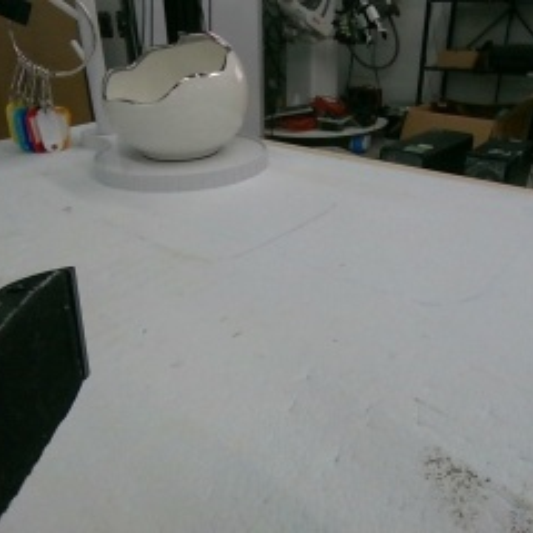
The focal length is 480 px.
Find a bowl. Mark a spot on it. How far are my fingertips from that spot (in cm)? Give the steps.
Where the fingertips would meet: pixel (300, 294), depth ≈ 11.2 cm
Bowl: pixel (174, 94), depth ≈ 39.1 cm
Forward = object depth - fingertip depth = 39.1 - 11.2 = 27.9 cm
Right of the fingertips ≈ -8.0 cm
Down from the fingertips ≈ -14.6 cm
Total distance = sqrt(forward^2 + right^2 + down^2) = sqrt(27.9^2 + (-8.0)^2 + (-14.6)^2) = 32.5 cm
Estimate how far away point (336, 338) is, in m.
0.219
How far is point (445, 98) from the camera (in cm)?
304.1
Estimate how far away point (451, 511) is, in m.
0.142
